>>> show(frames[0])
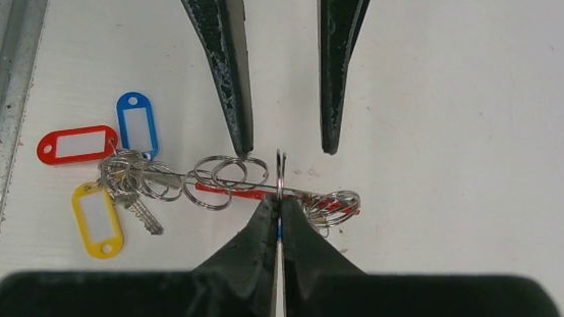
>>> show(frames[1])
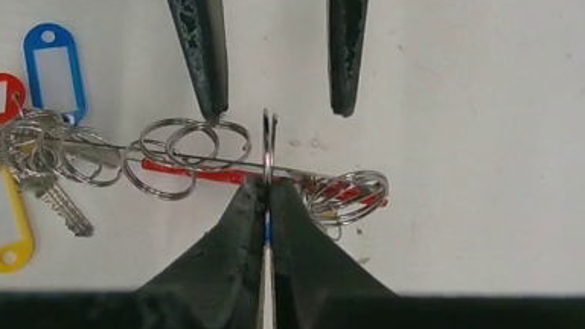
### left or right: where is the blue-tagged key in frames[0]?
Left

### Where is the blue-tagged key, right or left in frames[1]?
Left

